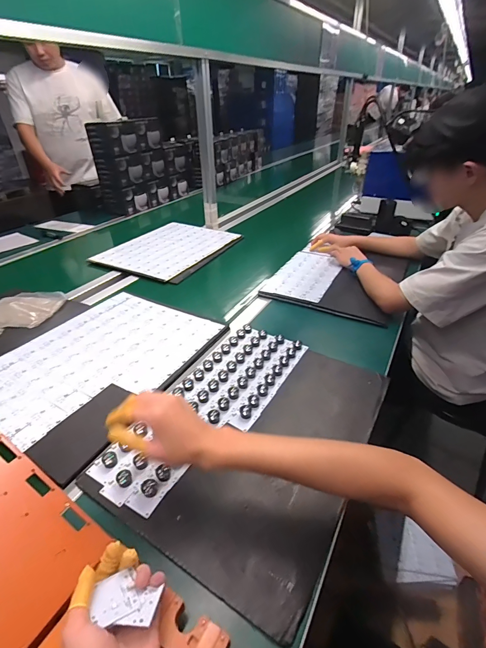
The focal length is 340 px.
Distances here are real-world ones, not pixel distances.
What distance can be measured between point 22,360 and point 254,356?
496 mm

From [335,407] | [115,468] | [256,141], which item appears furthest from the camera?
[256,141]

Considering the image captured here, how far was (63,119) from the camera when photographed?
1.77 metres

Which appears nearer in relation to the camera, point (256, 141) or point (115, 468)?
point (115, 468)

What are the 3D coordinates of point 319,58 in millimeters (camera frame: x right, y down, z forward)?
(422, -1462, 1875)

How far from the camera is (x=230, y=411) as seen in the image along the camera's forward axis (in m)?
0.62

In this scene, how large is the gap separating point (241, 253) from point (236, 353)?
93.8 cm

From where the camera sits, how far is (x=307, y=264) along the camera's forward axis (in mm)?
1107

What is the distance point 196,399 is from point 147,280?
1.862ft

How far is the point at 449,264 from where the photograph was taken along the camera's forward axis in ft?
2.53

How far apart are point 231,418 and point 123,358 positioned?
284 millimetres

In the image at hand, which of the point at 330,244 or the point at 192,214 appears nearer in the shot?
the point at 330,244

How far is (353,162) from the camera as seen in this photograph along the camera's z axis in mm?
1549

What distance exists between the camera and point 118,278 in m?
1.08

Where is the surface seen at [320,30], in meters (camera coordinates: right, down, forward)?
(0.393, -1.496, 1.735)

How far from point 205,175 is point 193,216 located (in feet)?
2.15

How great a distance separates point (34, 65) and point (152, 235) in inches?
42.32

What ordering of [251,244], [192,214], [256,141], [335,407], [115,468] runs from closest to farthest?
1. [115,468]
2. [335,407]
3. [251,244]
4. [192,214]
5. [256,141]

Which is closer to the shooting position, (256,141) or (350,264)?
(350,264)

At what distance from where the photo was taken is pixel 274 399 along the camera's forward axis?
65.4 centimetres

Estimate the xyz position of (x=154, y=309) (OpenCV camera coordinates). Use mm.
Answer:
(-235, -39, 909)

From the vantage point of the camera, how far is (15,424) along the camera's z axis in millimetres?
589

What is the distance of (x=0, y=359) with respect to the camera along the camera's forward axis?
2.396ft
